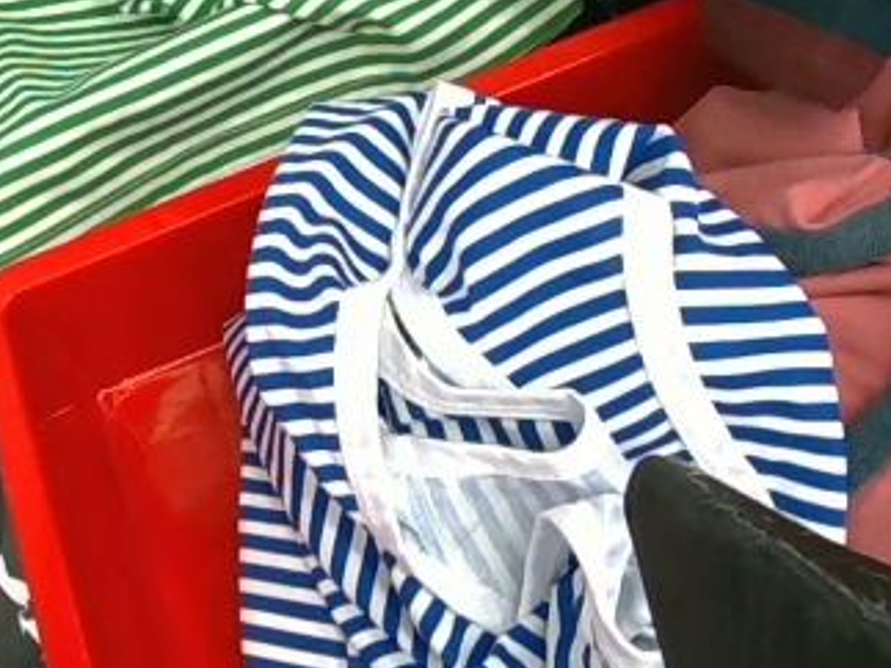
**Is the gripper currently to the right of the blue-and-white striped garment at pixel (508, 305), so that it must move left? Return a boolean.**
False

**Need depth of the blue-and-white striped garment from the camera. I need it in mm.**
About 295 millimetres.

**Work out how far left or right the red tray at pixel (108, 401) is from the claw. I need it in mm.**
90 millimetres to the left.

